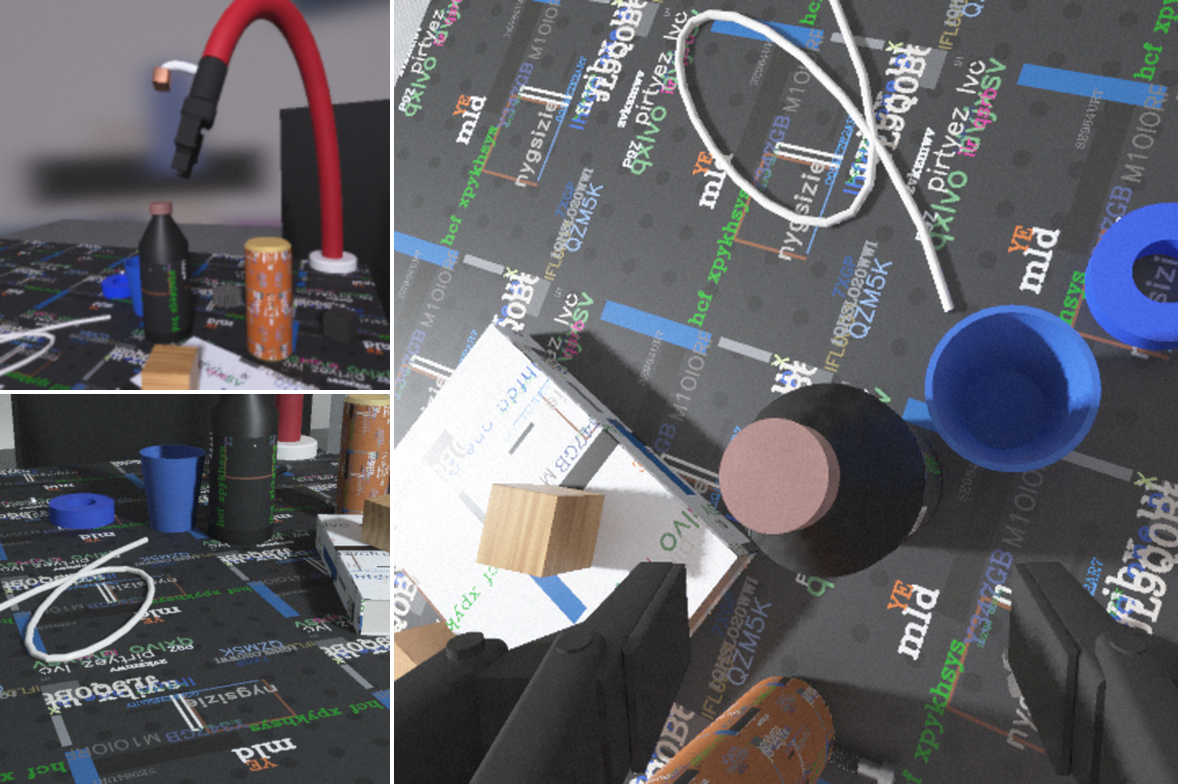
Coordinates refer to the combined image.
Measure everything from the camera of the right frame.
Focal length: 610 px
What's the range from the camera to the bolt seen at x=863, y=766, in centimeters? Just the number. 30.0
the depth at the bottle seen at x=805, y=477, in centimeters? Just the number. 15.8
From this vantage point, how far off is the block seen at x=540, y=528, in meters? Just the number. 0.307
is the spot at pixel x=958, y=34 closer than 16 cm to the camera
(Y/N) N
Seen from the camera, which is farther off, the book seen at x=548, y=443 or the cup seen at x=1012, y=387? book
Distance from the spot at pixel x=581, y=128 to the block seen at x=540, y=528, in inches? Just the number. 10.7
